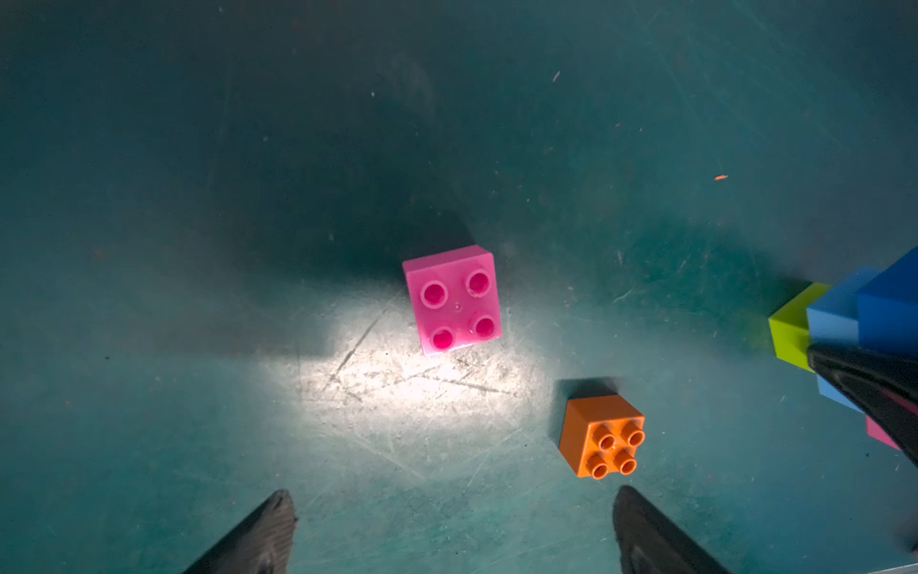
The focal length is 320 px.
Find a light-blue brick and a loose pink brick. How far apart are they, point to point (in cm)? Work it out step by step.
Light-blue brick: at (835, 318), depth ≈ 14.9 cm
Loose pink brick: at (452, 300), depth ≈ 11.3 cm
Difference in the image plane ≈ 17.8 cm
Depth difference = 14.9 − 11.3 = 3.6 cm
Straight-line distance = √(difference in the image plane² + depth difference²) = √(17.8² + 3.6²) = 18.2 cm
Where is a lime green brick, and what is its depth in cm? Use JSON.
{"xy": [794, 325], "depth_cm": 16.8}
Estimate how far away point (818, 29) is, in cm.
13.0
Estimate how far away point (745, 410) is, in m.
0.20
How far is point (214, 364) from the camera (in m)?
0.12
